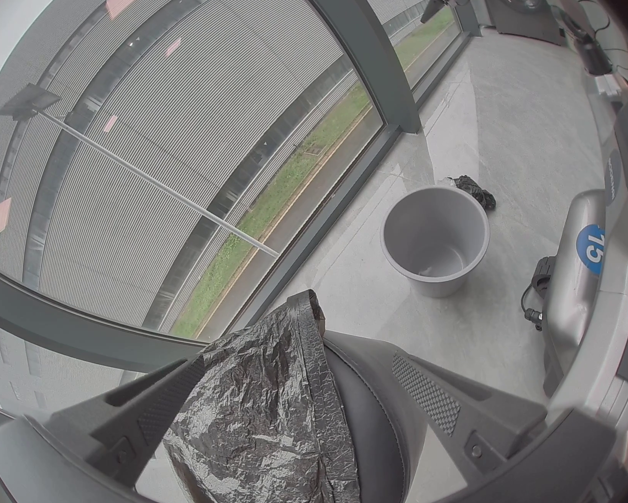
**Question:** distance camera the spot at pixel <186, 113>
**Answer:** about 42.7 cm

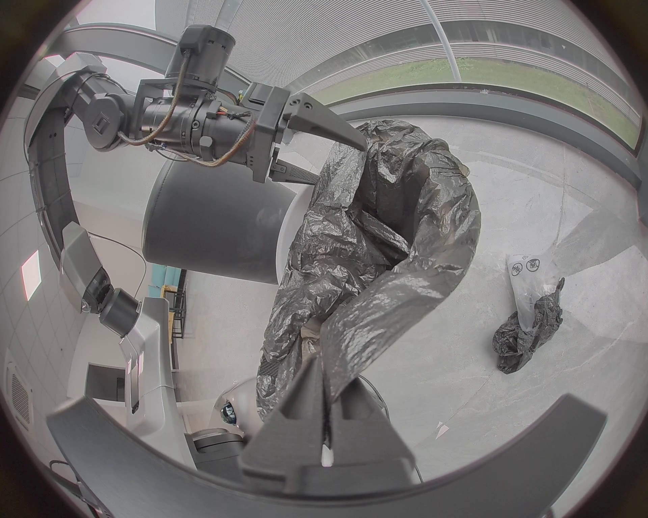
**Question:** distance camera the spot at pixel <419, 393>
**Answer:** about 27.6 cm

